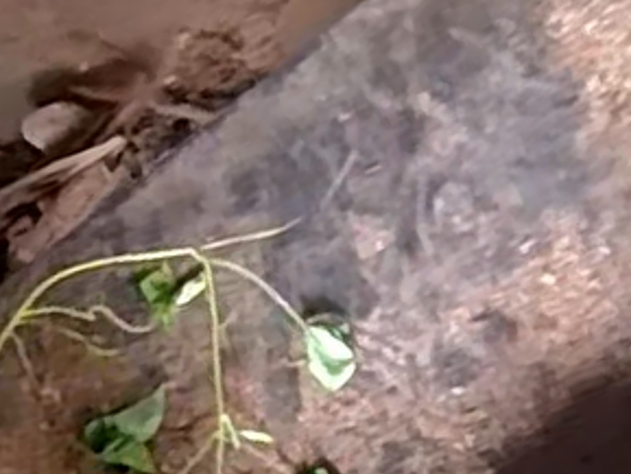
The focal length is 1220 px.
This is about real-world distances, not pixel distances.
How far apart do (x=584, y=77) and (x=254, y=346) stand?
0.294 meters

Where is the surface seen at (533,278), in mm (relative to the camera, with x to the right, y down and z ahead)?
(131, 25, 751)

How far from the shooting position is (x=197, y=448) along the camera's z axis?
2.216ft

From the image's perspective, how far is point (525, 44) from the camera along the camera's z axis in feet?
2.732

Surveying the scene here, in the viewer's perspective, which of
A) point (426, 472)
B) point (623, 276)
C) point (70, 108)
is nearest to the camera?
point (426, 472)

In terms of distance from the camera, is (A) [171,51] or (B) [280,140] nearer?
(B) [280,140]

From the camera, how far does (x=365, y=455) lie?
0.686 metres

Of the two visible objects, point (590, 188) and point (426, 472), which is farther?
point (590, 188)

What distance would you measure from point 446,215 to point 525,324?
0.083 meters

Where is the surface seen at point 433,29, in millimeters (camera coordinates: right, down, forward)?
(79, -140, 834)

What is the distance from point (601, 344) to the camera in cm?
73.8

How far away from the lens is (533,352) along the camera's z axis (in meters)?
0.731

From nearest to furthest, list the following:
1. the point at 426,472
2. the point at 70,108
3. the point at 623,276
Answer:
the point at 426,472 → the point at 623,276 → the point at 70,108

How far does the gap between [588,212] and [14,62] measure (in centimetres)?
110.7

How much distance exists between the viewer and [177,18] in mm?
1735

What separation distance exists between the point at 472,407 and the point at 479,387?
0.042 ft

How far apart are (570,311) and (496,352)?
0.181ft

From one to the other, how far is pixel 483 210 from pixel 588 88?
0.121 m

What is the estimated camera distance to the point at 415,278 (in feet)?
2.429

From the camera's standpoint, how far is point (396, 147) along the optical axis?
784 mm

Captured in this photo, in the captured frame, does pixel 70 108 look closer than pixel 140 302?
No

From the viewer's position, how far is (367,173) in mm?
774

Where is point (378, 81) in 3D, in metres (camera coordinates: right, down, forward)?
(0.041, -0.102, 0.813)
